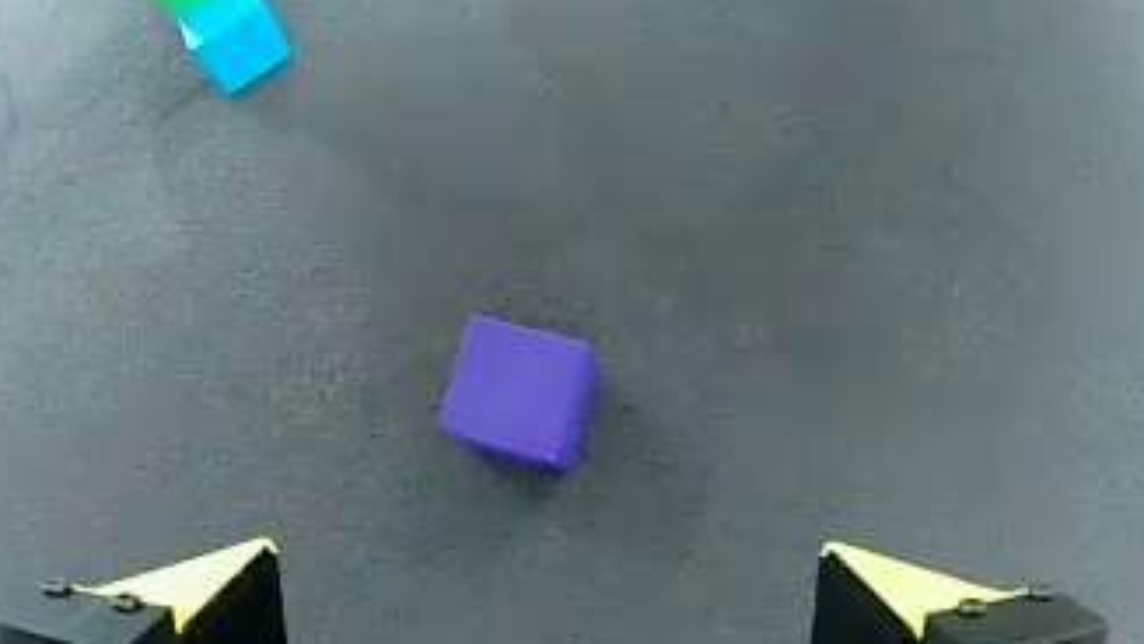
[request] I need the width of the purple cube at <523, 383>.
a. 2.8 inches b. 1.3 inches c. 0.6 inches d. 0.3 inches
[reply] b
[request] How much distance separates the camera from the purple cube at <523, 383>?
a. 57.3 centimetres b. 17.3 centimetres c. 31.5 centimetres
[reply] b
